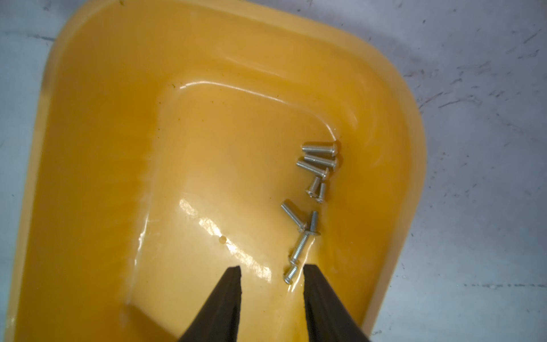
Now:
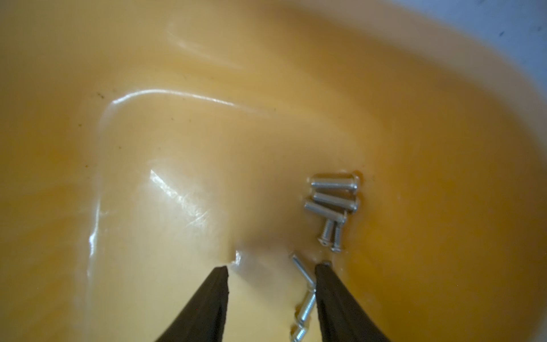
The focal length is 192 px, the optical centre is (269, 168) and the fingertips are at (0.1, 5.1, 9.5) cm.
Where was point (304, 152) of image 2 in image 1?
[296, 126]
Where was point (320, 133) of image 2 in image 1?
[306, 112]
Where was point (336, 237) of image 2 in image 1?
[321, 190]
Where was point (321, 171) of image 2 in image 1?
[310, 140]
